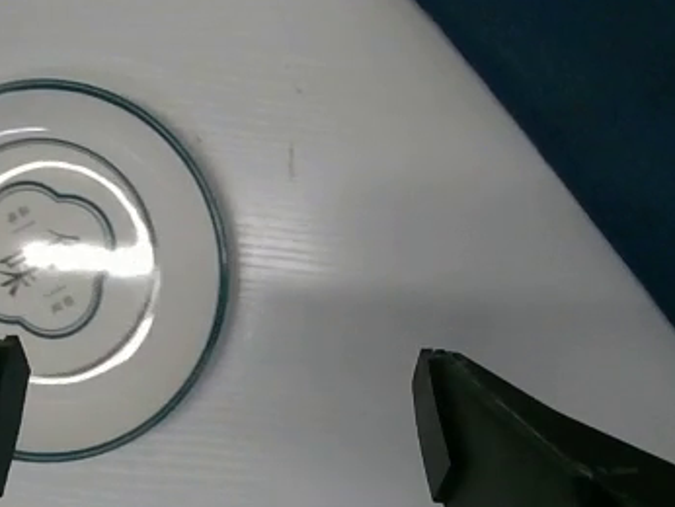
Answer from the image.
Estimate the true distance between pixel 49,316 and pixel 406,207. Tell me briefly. The distance is about 17.9 cm.
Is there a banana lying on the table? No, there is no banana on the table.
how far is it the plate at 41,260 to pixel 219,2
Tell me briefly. My estimate is 15.0 cm.
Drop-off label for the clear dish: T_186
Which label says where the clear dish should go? The clear dish should go to T_186.
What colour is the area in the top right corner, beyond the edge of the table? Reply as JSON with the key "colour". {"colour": "dark blue"}
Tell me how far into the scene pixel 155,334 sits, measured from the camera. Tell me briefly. Estimated at 36.0 cm.
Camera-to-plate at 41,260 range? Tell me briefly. The camera is 36.0 cm from the plate at 41,260.
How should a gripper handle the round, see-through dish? It should grip the rim gently and lift slowly, since the dish looks smooth and could slip or break.
